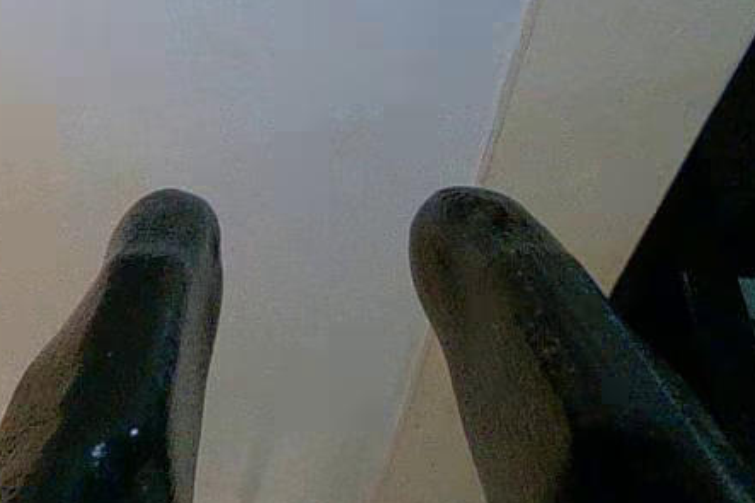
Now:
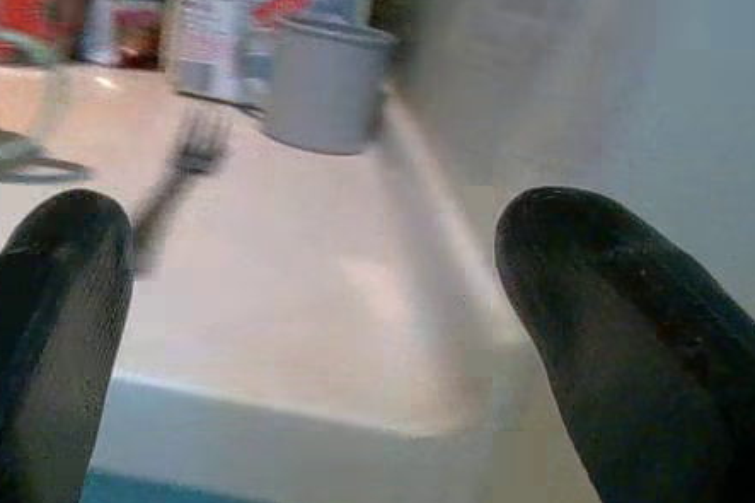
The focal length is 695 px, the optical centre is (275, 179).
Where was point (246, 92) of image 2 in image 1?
out of view
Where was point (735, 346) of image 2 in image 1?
on the gripper
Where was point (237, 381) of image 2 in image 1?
out of view
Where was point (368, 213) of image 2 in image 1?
out of view
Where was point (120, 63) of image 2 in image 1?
out of view
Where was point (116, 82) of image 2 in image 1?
out of view
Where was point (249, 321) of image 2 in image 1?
out of view
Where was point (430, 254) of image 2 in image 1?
out of view
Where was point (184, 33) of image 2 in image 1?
out of view
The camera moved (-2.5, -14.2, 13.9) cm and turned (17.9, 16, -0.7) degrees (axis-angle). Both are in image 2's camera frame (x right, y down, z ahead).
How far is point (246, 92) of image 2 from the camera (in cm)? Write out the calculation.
In image 1: out of view, so can't triangulate
Depth ≈ 53.3 cm
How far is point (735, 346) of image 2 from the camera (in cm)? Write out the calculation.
In image 1: it moves with the camera, so can't triangulate
Depth ≈ 6.5 cm
